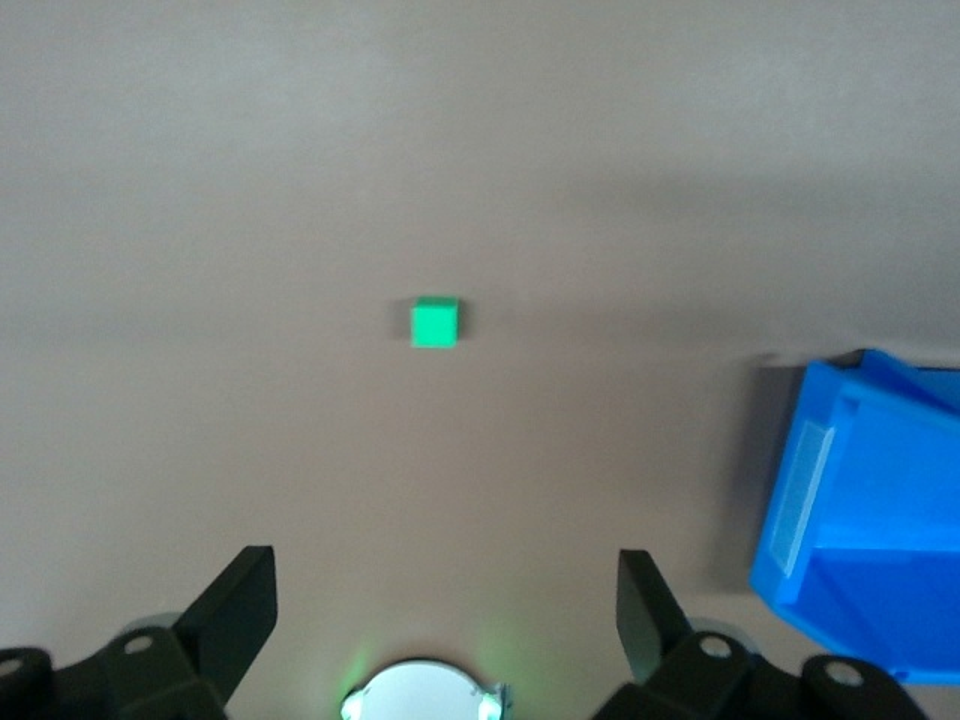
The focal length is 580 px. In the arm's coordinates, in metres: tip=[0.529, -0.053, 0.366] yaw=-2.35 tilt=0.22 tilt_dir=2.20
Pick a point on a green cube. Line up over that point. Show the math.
Green cube: pixel (435, 323)
Spot straight below the gripper: (486, 313)
Error right in the picture ≈ -0.041 m
Error up in the picture ≈ -0.001 m
Picture right, in the arm's axes = (cos(yaw), sin(yaw)) = (cos(-2.35), sin(-2.35)) = (-0.703, -0.711)
Picture up, in the arm's axes = (-sin(yaw), cos(yaw)) = (0.711, -0.703)
Move = error right × picture right + error up × picture up = -0.041 × (-0.703, -0.711) + (-0.001) × (0.711, -0.703) = (0.028, 0.030) m
New position = tip + move = (0.529, -0.053) + (0.028, 0.030) = (0.557, -0.023) m
Length of the move = √(0.028² + 0.030²) = 0.041 m
Lined up to begin with (within 0.02 m)? 0.041 ≥ 0.02, so no
